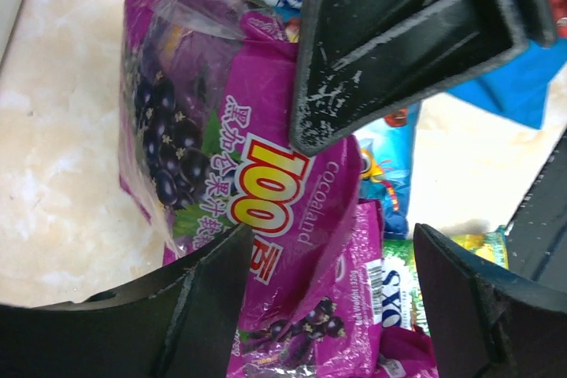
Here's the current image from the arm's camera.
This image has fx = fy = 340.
Horizontal centring requires the blue candy bag at x=386, y=137 to move toward the left.
Carrying the blue candy bag at x=386, y=137 to the plain blue cloth at x=509, y=90 means a horizontal move to the right in the frame.
the plain blue cloth at x=509, y=90 is the destination; in depth from the camera, the purple bag at x=214, y=172 goes farther
toward the blue candy bag at x=386, y=137, the camera-relative depth direction for the purple bag at x=214, y=172: farther
The sideways direction that takes the gripper away from the purple bag at x=214, y=172 is right.
Vertical direction of the purple bag at x=214, y=172 from the plain blue cloth at x=509, y=90 in the frame: down
